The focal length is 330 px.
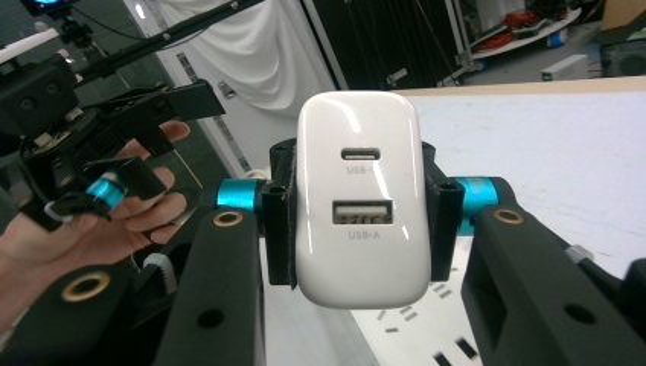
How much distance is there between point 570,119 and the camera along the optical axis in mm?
351

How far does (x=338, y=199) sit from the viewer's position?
0.092 metres

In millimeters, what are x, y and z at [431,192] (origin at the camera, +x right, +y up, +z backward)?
(29, -3, -88)

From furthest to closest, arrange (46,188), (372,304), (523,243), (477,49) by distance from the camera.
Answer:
(477,49)
(46,188)
(372,304)
(523,243)

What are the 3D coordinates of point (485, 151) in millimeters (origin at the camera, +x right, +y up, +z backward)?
(182, 34, -370)

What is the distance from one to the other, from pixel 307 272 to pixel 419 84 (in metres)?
1.504

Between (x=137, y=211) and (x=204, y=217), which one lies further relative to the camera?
(x=137, y=211)

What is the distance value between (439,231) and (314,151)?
4.1 centimetres

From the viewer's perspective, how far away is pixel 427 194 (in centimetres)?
9.2

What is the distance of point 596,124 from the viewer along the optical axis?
1.066 feet

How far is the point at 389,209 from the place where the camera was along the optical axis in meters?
0.092

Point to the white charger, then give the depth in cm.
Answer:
(360, 202), 9.2 cm

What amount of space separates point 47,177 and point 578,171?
1.262 ft

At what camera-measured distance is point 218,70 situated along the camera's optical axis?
5.675 feet

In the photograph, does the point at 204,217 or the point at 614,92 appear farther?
the point at 614,92

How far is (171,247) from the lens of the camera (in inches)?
2.95

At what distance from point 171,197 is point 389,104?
19.8cm

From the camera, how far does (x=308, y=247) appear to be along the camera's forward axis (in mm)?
89
